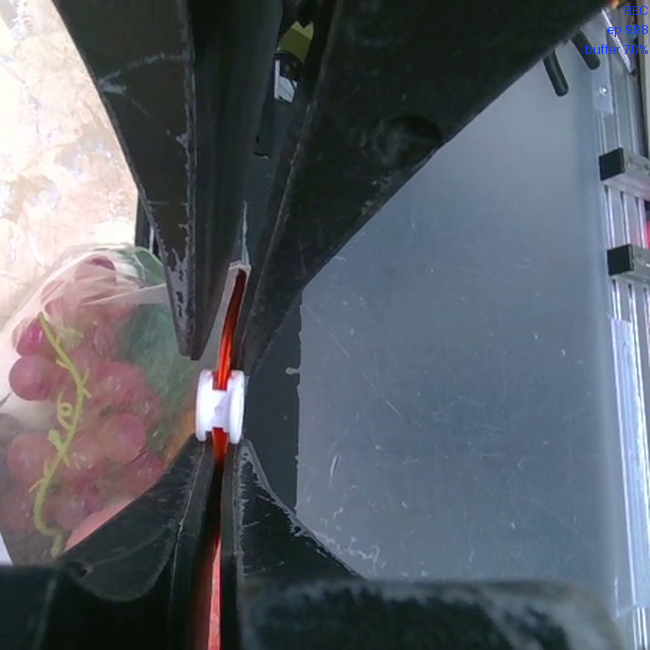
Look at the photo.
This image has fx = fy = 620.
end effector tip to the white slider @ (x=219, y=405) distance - 2 cm
